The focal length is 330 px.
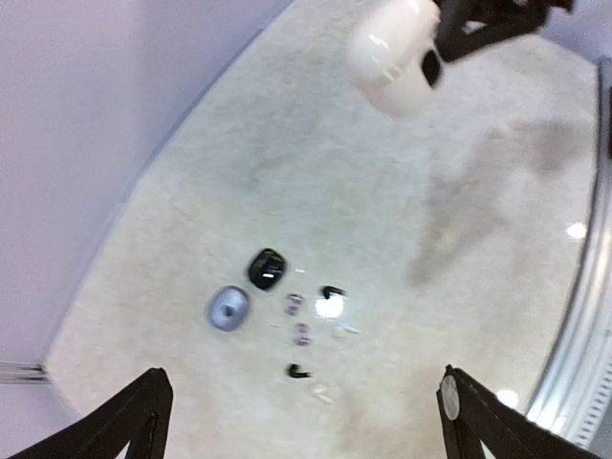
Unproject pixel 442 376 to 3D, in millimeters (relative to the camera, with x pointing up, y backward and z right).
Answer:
(-188, -350, 172)

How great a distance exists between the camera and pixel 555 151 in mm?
406

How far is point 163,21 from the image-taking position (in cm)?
44.1

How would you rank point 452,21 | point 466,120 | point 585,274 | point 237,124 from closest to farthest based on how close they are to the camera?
point 452,21, point 585,274, point 466,120, point 237,124

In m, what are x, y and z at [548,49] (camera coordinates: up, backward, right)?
(0.361, -0.469, 0.503)

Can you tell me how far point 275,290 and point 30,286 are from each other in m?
0.433

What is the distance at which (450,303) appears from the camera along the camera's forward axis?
1.238 ft

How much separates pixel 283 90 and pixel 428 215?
329mm

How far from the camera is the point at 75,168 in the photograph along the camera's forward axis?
42.9cm

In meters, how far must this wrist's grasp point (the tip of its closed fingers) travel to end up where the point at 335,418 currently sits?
0.330

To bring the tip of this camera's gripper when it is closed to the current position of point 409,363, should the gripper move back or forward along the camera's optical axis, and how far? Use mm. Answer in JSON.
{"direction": "forward", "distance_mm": 272}

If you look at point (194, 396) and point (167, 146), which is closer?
point (194, 396)

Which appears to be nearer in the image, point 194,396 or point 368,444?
point 368,444

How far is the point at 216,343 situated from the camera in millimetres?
421

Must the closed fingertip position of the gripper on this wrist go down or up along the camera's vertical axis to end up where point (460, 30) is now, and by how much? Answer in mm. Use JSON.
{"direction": "up", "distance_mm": 134}

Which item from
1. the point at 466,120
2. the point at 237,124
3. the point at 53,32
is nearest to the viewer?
the point at 53,32

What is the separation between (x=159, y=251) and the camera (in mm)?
487

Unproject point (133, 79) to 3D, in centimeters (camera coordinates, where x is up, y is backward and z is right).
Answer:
(24.0, -45.2, -28.2)

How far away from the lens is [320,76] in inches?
21.14

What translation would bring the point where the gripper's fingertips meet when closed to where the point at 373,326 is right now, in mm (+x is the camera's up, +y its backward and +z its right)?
(-75, -297, 87)

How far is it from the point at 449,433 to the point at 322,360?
322 millimetres

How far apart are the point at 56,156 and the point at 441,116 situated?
60.2 centimetres

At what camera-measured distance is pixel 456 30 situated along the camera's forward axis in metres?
0.107

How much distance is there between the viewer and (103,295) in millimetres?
484

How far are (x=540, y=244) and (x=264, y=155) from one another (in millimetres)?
437

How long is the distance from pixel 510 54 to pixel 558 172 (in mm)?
263

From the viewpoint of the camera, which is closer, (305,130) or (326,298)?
(326,298)
